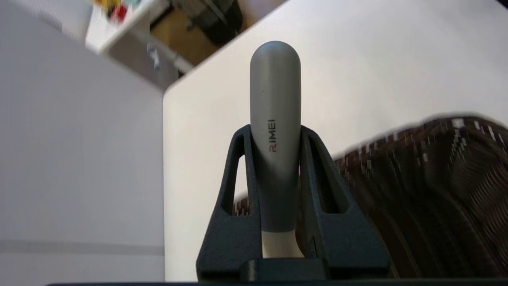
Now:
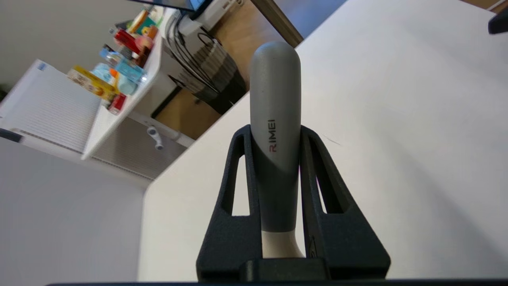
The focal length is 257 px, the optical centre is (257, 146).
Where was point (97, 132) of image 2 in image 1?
[93, 39]
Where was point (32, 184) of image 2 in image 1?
[79, 69]
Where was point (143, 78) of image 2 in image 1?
out of view
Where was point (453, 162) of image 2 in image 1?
[413, 76]
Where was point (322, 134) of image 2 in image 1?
[329, 54]
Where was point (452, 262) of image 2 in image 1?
[397, 131]
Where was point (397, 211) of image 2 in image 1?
[372, 105]
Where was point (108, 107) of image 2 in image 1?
[107, 16]
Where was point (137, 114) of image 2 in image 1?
[136, 30]
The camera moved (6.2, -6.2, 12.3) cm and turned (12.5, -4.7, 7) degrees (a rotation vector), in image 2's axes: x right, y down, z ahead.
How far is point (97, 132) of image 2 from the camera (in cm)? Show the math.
In image 1: (93, 39)
Lens distortion: small
With the camera's turn undone = (93, 39) rotated by (-12.5, 4.7, -7) degrees = (122, 120)
Parallax in x = 122 - 97 = 25 px
Pixels from centre = 122 - 257 = -135 px
Depth = (focal length × move right - pixels from centre × move ahead) / parallax = (257 × 6.2 - (-135) × 12.3) / 25 = (1593.4 - (-1660.5)) / 25 = 3253.9 / 25 = 130.2 cm
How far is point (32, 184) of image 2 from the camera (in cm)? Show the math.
In image 1: (79, 69)
Lens distortion: small
With the camera's turn undone = (79, 69) rotated by (-12.5, 4.7, -7) degrees = (109, 148)
Parallax in x = 109 - 32 = 77 px
Pixels from centre = 109 - 257 = -148 px
Depth = (focal length × move right - pixels from centre × move ahead) / parallax = (257 × 6.2 - (-148) × 12.3) / 77 = (1593.4 - (-1820.4)) / 77 = 3413.8 / 77 = 44.3 cm
